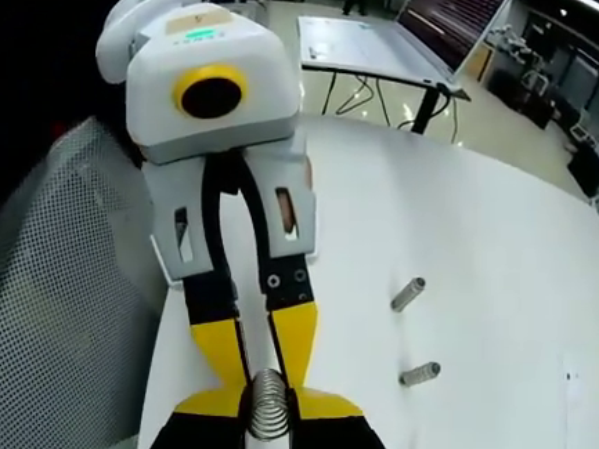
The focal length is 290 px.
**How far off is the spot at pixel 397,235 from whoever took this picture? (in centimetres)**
Approximately 36.9 centimetres.

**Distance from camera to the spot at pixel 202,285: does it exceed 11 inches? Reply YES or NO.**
NO.

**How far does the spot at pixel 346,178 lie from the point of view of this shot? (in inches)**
16.7 inches.

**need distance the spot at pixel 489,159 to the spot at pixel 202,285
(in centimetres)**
Around 67.1 centimetres, point to point.

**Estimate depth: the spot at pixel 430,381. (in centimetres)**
About 25.4 centimetres from the camera.

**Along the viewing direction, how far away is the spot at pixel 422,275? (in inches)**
13.2 inches or so.

